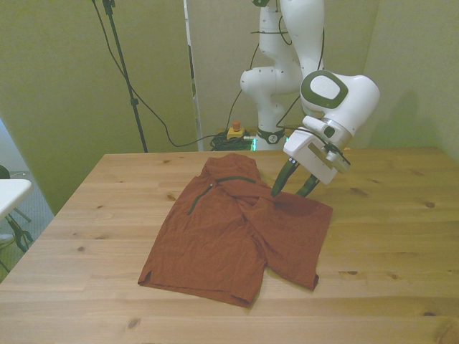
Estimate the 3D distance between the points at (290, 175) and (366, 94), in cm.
24.6
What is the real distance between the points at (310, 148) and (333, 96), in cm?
13.0
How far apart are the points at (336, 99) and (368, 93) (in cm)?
7.1
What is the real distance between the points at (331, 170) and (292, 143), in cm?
16.7
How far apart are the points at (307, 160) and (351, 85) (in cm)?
19.8
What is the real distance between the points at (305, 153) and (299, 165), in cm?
3.3
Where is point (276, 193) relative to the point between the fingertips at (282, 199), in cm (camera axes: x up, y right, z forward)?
1.8, -2.3, -4.0
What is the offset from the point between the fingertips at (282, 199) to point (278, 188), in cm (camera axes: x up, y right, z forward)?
3.0, -1.8, -4.1
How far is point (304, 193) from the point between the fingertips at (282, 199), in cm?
6.1
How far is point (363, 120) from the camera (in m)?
0.642
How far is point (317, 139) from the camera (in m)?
0.622
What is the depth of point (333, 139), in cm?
63.0
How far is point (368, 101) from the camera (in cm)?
62.6
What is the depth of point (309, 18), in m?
0.692
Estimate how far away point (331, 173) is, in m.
0.721
